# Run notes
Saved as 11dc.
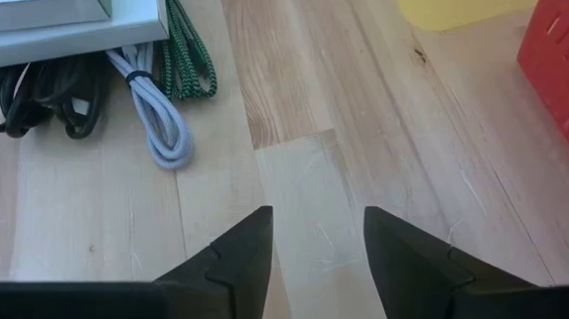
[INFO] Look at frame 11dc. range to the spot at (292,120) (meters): 0.175
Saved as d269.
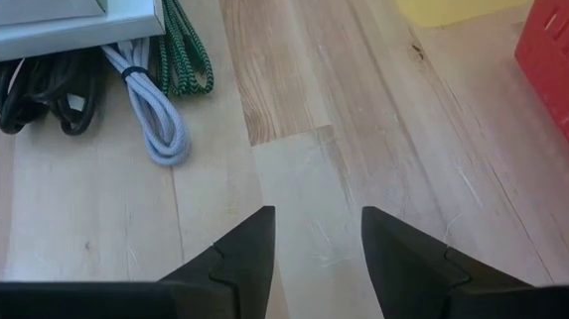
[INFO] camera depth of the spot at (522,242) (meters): 0.137
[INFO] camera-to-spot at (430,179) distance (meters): 0.152
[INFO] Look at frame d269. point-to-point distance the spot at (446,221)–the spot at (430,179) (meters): 0.020
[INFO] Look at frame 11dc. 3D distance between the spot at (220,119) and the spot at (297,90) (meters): 0.046
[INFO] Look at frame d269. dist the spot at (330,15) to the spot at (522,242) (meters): 0.156
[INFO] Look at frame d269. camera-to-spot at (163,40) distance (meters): 0.187
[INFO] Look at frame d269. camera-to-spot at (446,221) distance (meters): 0.145
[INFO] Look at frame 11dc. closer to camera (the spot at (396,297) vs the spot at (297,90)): spot at (396,297)
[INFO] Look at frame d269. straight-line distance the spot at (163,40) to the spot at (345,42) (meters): 0.105
